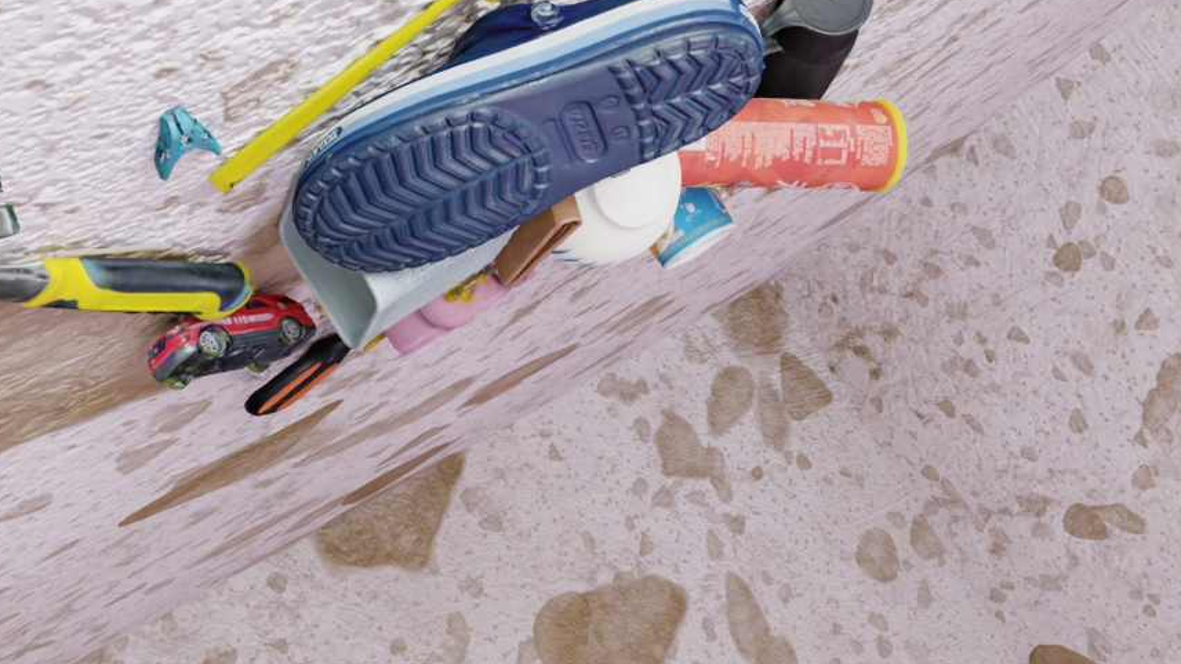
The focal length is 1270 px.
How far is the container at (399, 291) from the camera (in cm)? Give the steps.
Endpoints: (280, 219), (501, 249)
True span ≈ 13.2 cm
Span in pixels = √((501 - 280)² + (249 - 219)²) = 223 px
Depth = focal length · true span / span in pixels = 1270 · 13.2 / 223 = 75.2 cm
